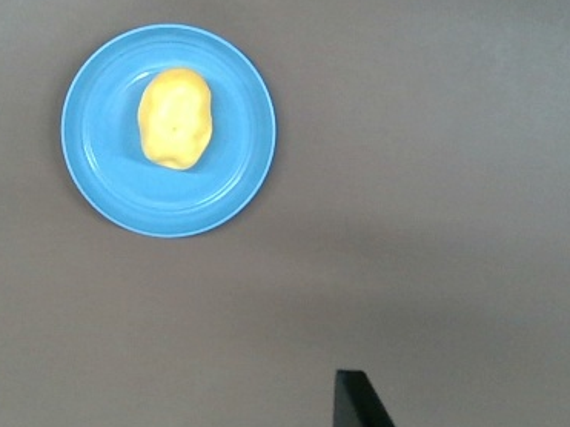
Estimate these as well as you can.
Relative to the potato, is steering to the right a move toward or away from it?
Away from

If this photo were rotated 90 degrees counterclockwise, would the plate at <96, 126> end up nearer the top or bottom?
Bottom

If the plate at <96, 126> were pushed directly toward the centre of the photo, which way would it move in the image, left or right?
Right

